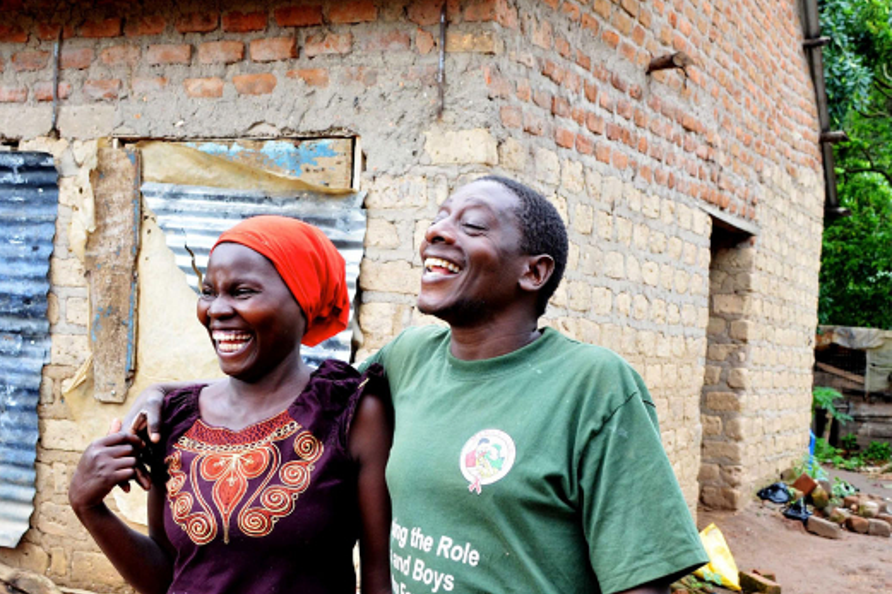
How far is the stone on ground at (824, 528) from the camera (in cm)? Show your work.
Edges: (806, 522), (843, 534)
Actual size ≈ 31.4 cm
Size in the image = √((843 - 806)² + (534 - 522)²) = 39 px
Focal length ≈ 870 px
Depth = focal length · actual size / size in the image = 870 · 31.4 / 39 = 700.5 cm
